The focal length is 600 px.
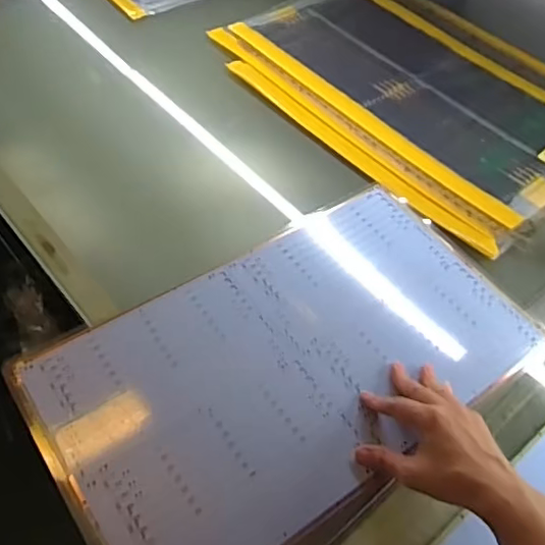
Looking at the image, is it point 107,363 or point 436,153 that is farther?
point 436,153

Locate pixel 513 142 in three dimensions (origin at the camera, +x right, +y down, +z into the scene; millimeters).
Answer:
(345, -188, 887)

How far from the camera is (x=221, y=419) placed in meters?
0.551

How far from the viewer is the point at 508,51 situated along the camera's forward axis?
3.429 ft

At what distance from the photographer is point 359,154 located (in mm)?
817

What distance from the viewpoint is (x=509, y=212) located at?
0.772m

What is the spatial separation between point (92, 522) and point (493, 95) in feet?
2.766

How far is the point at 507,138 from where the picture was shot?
892 millimetres

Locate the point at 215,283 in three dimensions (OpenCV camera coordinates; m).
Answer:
(-0.063, 0.012, 0.648)

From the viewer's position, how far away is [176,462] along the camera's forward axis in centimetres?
52.3

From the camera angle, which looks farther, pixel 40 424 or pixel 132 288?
pixel 132 288

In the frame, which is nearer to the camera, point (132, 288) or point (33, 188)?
point (132, 288)

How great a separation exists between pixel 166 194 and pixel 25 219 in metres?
0.170

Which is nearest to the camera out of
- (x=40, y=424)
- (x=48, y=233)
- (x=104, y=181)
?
(x=40, y=424)

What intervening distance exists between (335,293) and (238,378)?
15.8 cm

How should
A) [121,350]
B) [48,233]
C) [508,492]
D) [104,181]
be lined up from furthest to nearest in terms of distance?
1. [104,181]
2. [48,233]
3. [121,350]
4. [508,492]

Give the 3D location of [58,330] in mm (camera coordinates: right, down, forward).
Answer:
(-247, 67, 673)

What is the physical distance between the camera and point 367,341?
635mm

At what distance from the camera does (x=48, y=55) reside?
908 millimetres

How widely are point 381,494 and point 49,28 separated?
0.873m

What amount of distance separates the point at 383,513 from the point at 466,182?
1.457ft

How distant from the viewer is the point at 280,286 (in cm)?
65.8

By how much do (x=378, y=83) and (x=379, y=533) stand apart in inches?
25.92
